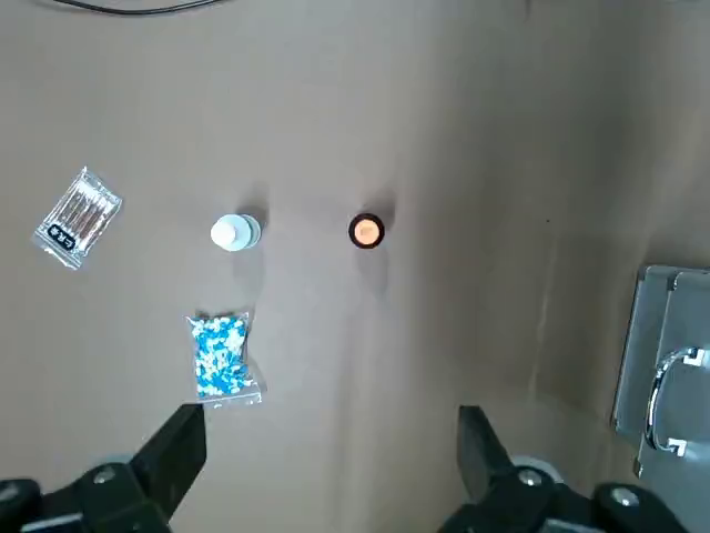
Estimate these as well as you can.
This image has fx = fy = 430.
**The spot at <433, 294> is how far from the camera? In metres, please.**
Approximately 0.611 metres

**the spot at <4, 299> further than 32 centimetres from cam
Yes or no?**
Yes

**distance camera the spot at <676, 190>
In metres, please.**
Approximately 0.589 metres

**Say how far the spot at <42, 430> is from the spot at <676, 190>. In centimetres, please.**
Approximately 98.1 centimetres

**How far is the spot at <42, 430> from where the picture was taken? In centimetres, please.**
Approximately 64.3 centimetres

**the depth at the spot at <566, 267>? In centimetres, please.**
Approximately 60.3 centimetres

